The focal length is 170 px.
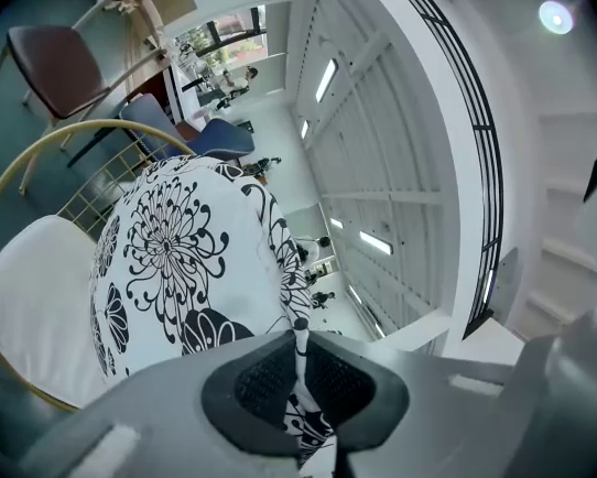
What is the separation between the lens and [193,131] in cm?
94.9

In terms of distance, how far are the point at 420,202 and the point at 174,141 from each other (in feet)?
7.877

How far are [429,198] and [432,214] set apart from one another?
0.230 m

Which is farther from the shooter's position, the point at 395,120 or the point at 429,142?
the point at 395,120

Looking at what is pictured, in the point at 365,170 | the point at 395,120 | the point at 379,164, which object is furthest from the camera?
the point at 365,170

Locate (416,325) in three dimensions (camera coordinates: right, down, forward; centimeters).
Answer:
(150.6, 107.0, 168.7)

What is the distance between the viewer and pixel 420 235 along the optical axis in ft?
6.977

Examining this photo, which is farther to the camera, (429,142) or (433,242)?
(433,242)

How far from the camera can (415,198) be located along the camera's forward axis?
1903mm

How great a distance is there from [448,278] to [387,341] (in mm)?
1059

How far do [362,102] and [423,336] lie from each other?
3.448 metres

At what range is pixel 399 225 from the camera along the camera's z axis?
2568 mm

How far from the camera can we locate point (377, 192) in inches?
109.54

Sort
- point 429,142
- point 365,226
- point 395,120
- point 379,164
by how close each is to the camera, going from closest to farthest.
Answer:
point 429,142, point 395,120, point 379,164, point 365,226

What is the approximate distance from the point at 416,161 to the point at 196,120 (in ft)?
7.539

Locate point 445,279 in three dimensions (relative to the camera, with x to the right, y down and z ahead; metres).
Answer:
(1.761, 0.452, 1.581)

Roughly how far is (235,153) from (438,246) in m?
2.422

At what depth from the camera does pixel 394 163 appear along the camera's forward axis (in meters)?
2.150

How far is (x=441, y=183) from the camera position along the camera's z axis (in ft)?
4.265

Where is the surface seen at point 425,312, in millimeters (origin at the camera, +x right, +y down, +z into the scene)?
(2189, 1220, 2292)

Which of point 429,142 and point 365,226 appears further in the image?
point 365,226

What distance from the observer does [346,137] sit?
10.557 ft

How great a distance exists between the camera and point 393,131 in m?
1.883
